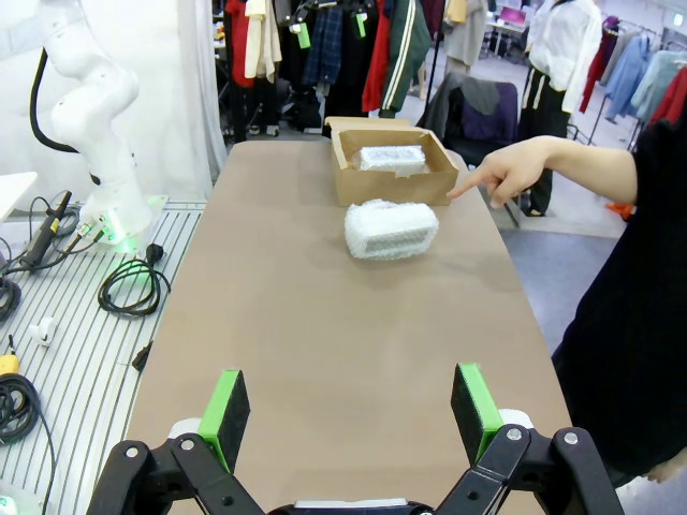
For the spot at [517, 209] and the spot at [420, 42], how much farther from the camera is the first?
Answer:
0.88 metres
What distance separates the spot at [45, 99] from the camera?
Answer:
1.18 metres
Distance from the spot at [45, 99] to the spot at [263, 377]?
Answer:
1.58 metres
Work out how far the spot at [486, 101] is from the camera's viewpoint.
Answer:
2.28 metres
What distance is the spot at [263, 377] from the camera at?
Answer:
0.49 metres
